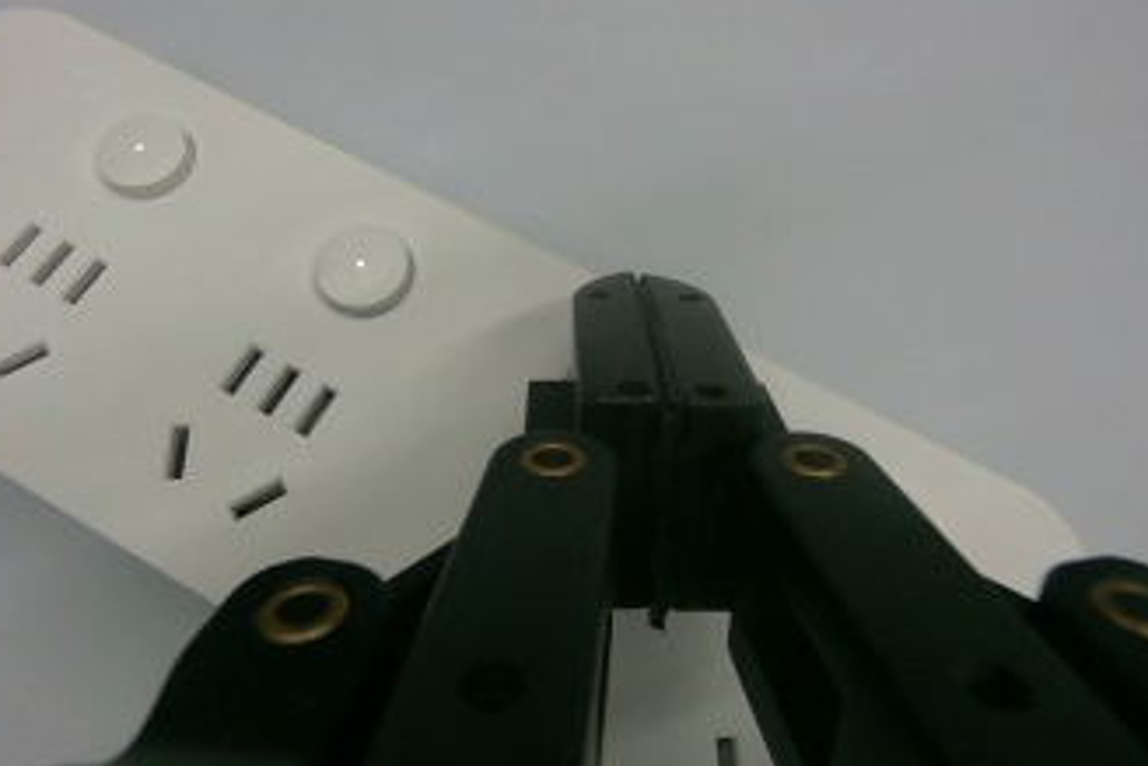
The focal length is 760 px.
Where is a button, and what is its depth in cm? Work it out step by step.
Location: (145, 148)
Edges: (96, 157), (194, 157)
Apparent span = 194 - 96 = 98 px
True span ~ 1.5 cm
Distance from the camera = focal length * true span / apparent span = 760 * 1.5 / 98 = 11.6 cm
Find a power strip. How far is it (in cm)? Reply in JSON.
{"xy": [229, 337], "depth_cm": 11.2}
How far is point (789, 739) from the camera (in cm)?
7.0
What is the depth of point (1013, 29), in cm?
18.3
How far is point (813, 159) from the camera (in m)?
0.17
